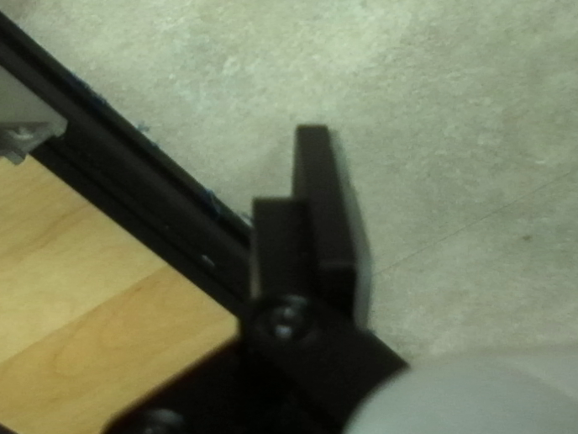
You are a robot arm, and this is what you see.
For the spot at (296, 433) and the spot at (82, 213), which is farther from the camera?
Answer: The spot at (82, 213)
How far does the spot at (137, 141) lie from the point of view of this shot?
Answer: 274mm
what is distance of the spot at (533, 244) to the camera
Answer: 321mm
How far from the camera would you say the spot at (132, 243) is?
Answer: 313mm
